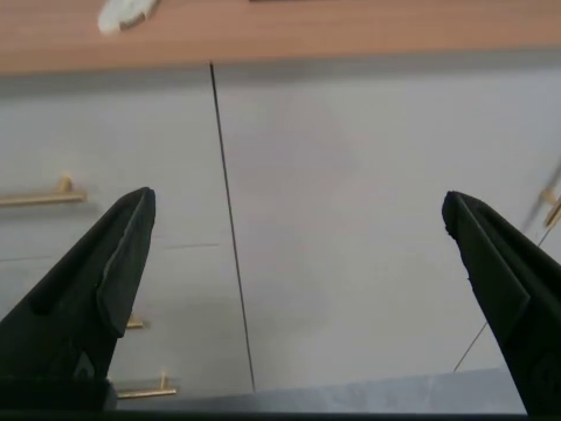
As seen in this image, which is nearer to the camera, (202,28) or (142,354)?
(202,28)

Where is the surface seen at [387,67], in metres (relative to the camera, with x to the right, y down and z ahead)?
(0.081, -0.109, 0.292)

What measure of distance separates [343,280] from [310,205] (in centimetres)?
16.1

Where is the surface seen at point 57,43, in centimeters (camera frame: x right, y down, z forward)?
(-15.4, -11.5, 25.9)

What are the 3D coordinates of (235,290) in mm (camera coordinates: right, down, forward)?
(-61, 107, 509)

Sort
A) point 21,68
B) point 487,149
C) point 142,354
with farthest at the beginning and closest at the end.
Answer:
1. point 142,354
2. point 487,149
3. point 21,68

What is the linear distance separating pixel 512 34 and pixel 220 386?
74.5 cm

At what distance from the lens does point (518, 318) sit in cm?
8.5

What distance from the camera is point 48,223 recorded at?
0.385m

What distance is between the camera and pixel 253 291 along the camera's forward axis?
0.515 m

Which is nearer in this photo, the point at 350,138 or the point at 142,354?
the point at 350,138

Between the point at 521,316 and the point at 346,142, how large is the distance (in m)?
0.272

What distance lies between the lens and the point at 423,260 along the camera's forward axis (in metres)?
0.499

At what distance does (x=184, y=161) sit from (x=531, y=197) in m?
0.374

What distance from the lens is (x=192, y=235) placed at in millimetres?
420

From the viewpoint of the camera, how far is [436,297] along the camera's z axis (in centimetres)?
57.7

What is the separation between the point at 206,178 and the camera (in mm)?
363

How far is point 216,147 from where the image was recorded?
0.337m

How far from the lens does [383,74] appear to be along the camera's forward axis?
0.972ft

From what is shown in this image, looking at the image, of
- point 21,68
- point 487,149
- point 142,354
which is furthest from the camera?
point 142,354

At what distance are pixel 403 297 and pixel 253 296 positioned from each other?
8.85 inches

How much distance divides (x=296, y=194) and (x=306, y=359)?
1.403ft

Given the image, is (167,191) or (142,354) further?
(142,354)
